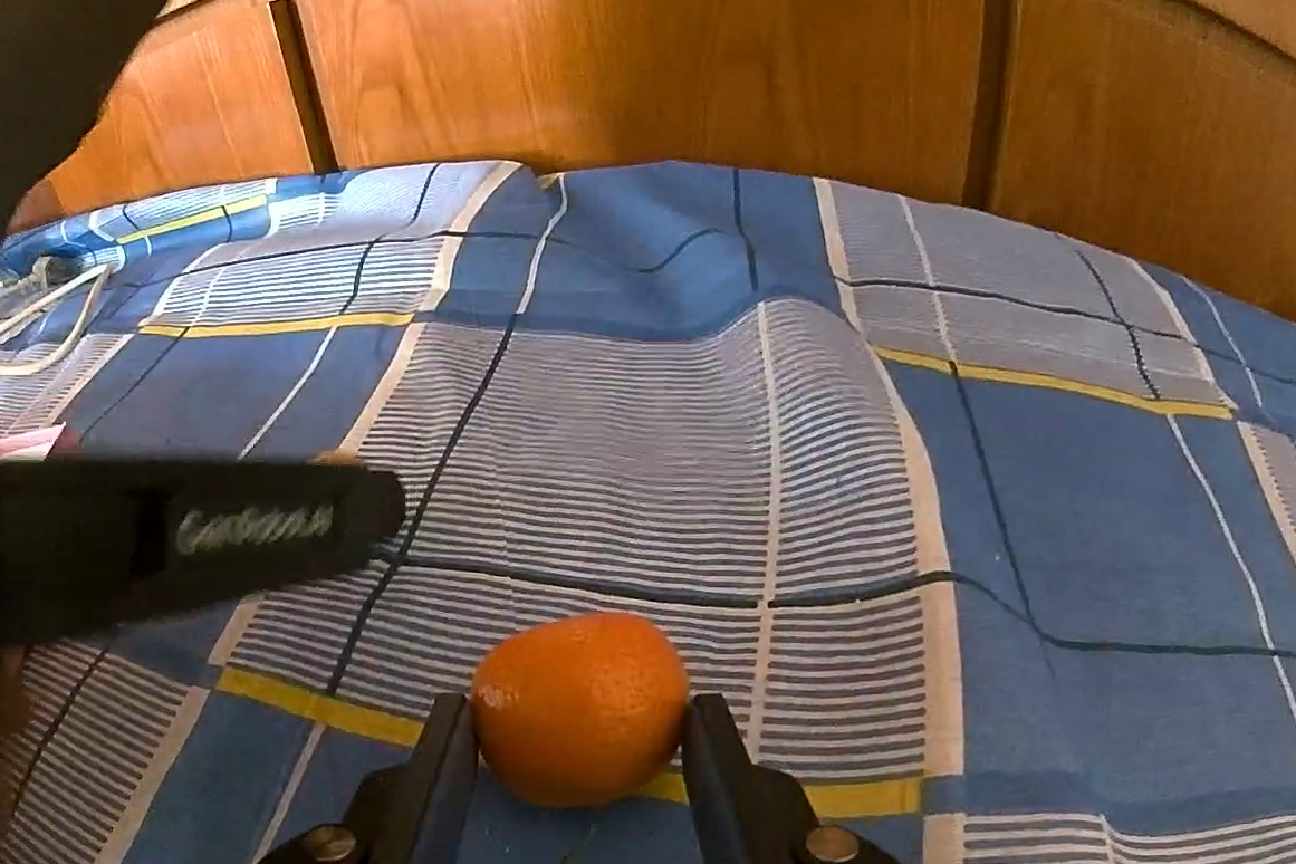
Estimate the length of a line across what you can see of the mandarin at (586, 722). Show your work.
Real size ~ 3.4 cm
Opposite edges: (560, 619), (607, 804)
Size in pixels = sqrt((607 - 560)**2 + (804 - 619)**2) = 191 px
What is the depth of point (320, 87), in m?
0.33
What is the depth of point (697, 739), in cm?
10.6
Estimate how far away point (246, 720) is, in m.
0.14
